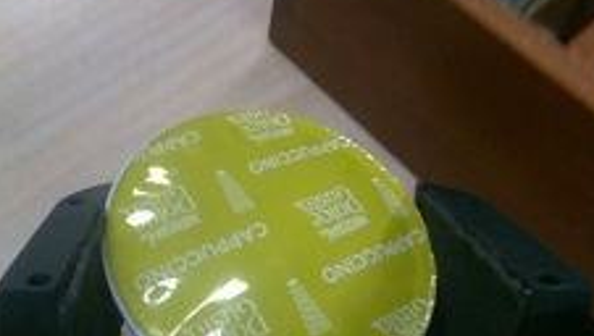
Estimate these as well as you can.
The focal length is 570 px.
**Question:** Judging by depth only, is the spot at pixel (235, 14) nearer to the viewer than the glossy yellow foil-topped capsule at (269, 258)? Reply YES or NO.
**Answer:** NO

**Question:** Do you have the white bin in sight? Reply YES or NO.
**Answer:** NO

